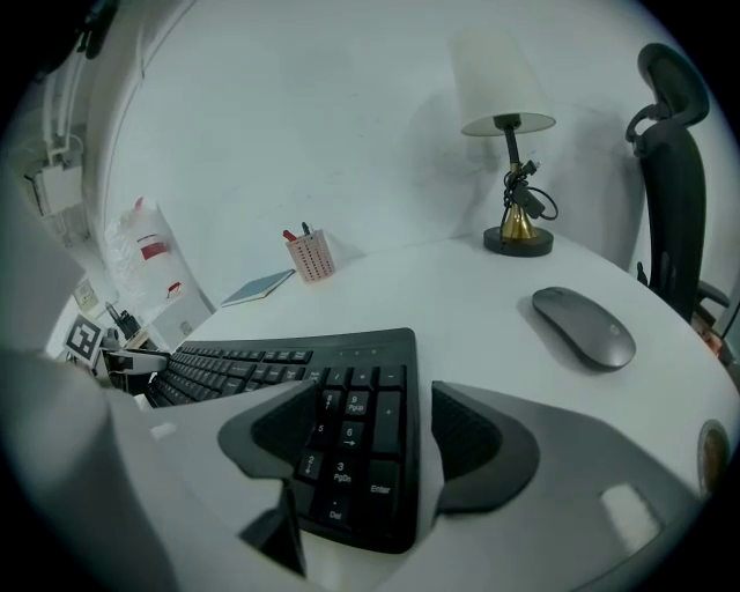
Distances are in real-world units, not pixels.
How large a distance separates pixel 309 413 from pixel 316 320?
0.506ft

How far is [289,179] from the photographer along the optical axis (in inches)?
14.63

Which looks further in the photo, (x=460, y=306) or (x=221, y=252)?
(x=221, y=252)

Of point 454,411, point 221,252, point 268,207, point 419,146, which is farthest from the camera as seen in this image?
point 221,252

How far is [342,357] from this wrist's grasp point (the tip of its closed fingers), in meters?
0.028

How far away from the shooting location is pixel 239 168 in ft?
1.198

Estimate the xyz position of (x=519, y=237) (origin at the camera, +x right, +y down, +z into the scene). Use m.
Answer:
(0.260, -0.097, 0.236)

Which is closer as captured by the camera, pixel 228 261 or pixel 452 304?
pixel 452 304

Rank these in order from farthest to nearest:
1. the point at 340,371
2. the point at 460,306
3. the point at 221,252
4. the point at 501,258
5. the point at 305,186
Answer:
the point at 221,252, the point at 305,186, the point at 501,258, the point at 460,306, the point at 340,371

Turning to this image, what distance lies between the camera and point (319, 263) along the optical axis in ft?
1.192

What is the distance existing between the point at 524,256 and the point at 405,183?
0.899ft

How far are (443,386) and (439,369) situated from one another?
37mm

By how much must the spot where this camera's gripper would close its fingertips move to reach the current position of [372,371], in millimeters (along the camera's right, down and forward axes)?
(10, 1, 9)

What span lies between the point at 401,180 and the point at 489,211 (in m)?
0.211

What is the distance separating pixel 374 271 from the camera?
1.099ft

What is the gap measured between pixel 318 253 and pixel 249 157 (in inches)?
14.22

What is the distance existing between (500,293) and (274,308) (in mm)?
369

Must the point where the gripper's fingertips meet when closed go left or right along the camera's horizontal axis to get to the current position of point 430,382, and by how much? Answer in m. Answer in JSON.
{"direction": "right", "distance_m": 0.053}

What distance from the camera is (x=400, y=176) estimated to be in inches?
13.12

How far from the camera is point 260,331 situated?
0.844 ft

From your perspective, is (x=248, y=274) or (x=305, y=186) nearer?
(x=305, y=186)

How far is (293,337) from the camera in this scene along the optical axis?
0.220 m

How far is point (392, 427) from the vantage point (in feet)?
0.292

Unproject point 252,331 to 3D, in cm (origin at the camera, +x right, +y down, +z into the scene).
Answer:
(-19.8, 6.4, 26.5)

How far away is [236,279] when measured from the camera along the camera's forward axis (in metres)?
0.577

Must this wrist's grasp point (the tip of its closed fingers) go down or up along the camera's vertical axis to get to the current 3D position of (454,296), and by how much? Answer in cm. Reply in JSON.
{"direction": "up", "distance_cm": 5.0}

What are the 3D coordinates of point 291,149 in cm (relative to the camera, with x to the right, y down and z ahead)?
(-18.4, -35.0, 33.1)
